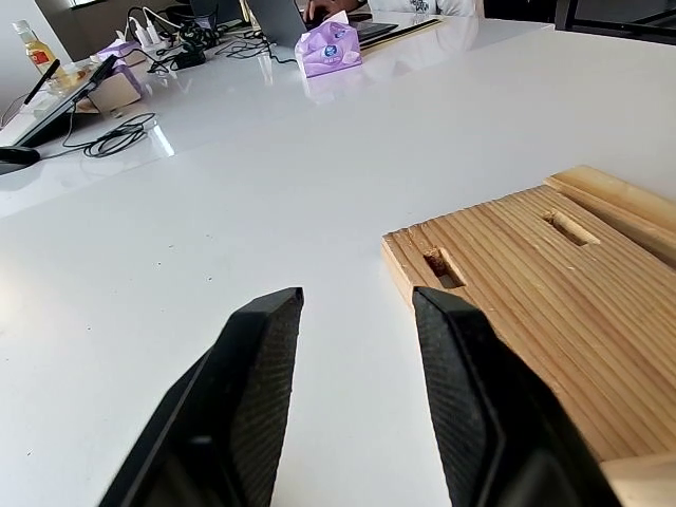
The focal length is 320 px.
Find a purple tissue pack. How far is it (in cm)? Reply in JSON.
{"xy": [327, 50], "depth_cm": 61.0}
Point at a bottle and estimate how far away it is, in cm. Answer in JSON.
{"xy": [38, 52], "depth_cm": 88.4}
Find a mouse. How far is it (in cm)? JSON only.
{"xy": [15, 157], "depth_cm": 54.5}
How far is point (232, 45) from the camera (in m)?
1.023
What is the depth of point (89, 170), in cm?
49.4
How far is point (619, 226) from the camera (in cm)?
21.1
